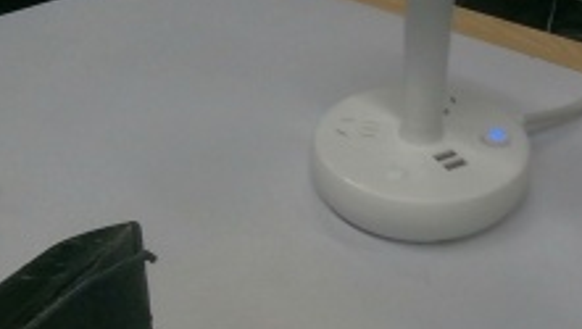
Work out how far pixel (338, 3) is from pixel (235, 222). [millimeters]
309
How much distance lies between pixel (298, 285) and pixel (80, 253), point to point, in millimeters?
190
what's the real distance pixel (101, 156) to pixel (375, 1)
[millimeters]
339
checking depth order, pixel (101, 156) or pixel (404, 188) nearer the camera?
pixel (404, 188)
Out of pixel (375, 1) and pixel (235, 222), which one is the farther away?
pixel (375, 1)
Compute the depth of pixel (338, 3) in camera coordinates. [millimeters]
544
Determine whether pixel (80, 253) is positioned at a distance of less than 200 millimetres from the camera.
Yes
